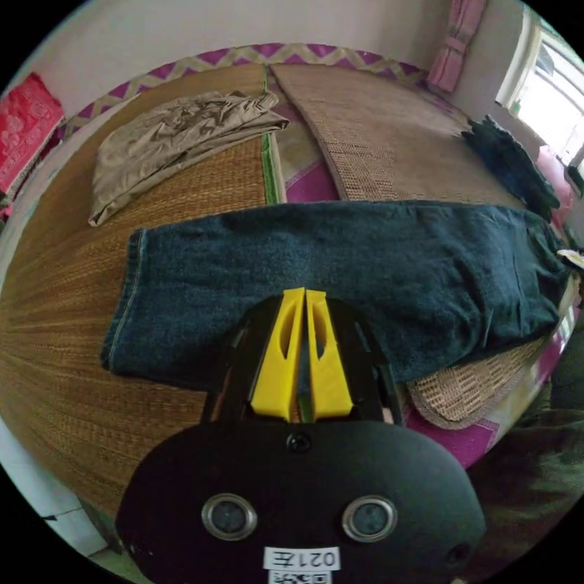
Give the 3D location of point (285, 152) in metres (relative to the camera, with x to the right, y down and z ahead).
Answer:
(-0.017, -0.270, 0.332)

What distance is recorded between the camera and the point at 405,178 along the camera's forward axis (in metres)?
0.309

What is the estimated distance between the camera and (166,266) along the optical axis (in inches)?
7.82

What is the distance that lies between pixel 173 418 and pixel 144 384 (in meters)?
0.049

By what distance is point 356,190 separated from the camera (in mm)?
285

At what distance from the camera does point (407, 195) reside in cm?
29.0

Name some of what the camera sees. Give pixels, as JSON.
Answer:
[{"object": "woven mat", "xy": [55, 340]}, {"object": "blue jeans", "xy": [360, 262]}, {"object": "folded beige garment", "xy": [176, 135]}]

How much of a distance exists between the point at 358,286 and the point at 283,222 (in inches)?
4.34

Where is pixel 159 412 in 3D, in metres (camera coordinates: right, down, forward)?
(-0.141, 0.125, 0.162)

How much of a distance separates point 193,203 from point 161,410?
26.2 cm

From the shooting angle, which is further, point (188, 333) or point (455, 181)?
point (455, 181)

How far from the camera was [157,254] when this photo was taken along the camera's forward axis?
0.202m

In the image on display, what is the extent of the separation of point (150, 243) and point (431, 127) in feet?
2.934

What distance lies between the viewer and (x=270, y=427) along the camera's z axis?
5.2cm

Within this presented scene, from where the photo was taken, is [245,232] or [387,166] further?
[387,166]

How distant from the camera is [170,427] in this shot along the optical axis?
0.157 m

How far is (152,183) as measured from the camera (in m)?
0.260
